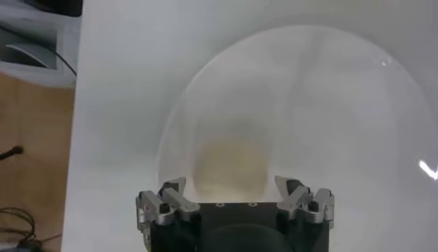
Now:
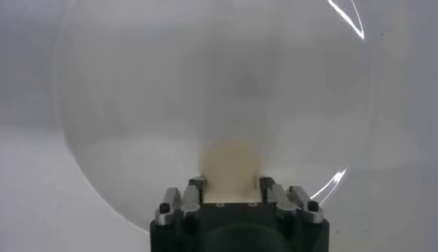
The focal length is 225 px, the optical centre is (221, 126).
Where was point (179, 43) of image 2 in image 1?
[263, 131]
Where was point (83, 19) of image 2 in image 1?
[185, 106]
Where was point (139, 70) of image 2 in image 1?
[225, 151]
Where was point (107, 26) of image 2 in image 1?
[204, 113]
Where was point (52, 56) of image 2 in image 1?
[154, 133]
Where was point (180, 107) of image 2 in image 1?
[256, 187]
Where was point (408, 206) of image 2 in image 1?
out of view
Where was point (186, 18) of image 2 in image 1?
[272, 109]
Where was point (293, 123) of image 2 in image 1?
[358, 212]
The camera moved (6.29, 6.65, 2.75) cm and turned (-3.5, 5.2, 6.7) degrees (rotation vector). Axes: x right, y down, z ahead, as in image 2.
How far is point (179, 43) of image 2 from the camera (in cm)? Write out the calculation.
In image 1: (263, 131)
Lens distortion: small
Without the rotation = (263, 131) rotated by (3.5, -5.2, -6.7) degrees = (242, 114)
Disparity in y = 114 - 43 = 71 px
Pixels from centre = 114 - 126 = -12 px
Depth = (focal length * move down - pixels from centre * move ahead) / disparity = (225 * 6.65 - (-12) * 2.75) / 71 = (1496.25 - (-33)) / 71 = 1529.25 / 71 = 21.5 cm
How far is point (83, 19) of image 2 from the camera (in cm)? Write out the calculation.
In image 1: (185, 106)
Lens distortion: small
Without the rotation = (185, 106) rotated by (3.5, -5.2, -6.7) degrees = (160, 97)
Disparity in y = 97 - 19 = 78 px
Pixels from centre = 97 - 126 = -29 px
Depth = (focal length * move down - pixels from centre * move ahead) / disparity = (225 * 6.65 - (-29) * 2.75) / 78 = (1496.25 - (-79.75)) / 78 = 1576 / 78 = 20.2 cm
